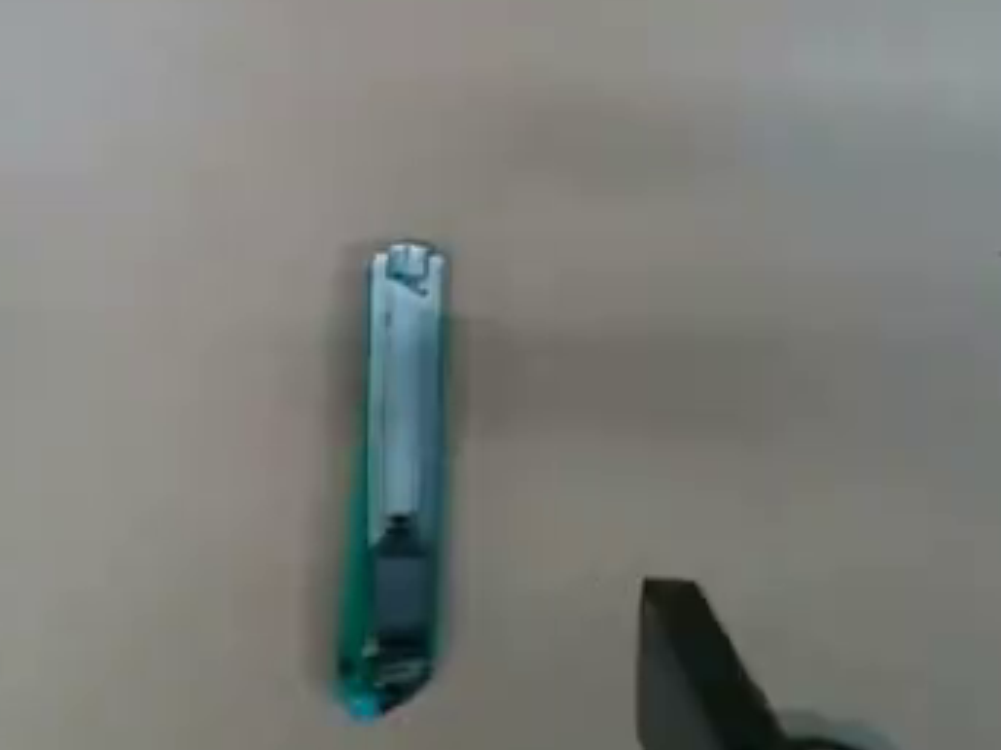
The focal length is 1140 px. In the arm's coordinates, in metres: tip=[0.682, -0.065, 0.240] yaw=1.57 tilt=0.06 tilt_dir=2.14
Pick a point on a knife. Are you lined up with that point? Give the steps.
Knife: pixel (398, 482)
Going straight down, the gripper lands at: (324, 313)
Gap right in the picture ≈ 0.024 m
Gap up in the picture ≈ -0.057 m
Picture right, in the arm's axes = (cos(yaw), sin(yaw)) = (cos(1.57), sin(1.57)) = (0.001, 1.000)
Picture up, in the arm's axes = (-sin(yaw), cos(yaw)) = (-1.000, 0.001)
Move = gap right * picture right + gap up * picture up = 0.024 * (0.001, 1.000) + (-0.057) * (-1.000, 0.001) = (0.057, 0.024) m
Target = tip + move = (0.682, -0.065) + (0.057, 0.024) = (0.739, -0.041) m
Length of the move = sqrt(0.057^2 + 0.024^2) = 0.062 m
Lined up (within 0.02 m)? 0.062 >= 0.02, so no
